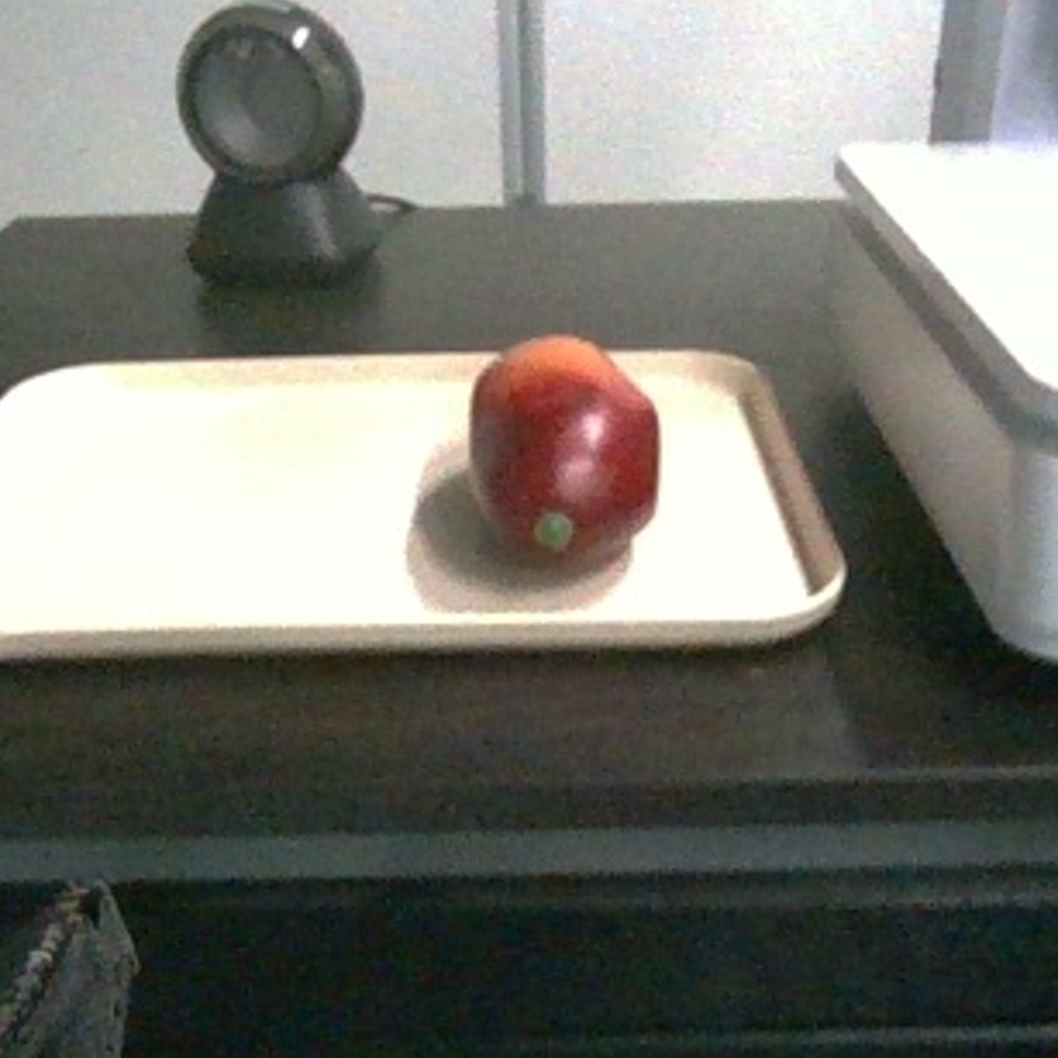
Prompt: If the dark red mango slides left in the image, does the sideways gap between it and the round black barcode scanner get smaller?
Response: yes

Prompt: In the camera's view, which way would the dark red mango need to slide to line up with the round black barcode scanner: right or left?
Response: left

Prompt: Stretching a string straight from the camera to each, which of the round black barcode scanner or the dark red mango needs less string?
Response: the dark red mango

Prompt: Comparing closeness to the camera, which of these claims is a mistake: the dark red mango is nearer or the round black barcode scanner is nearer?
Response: the round black barcode scanner is nearer

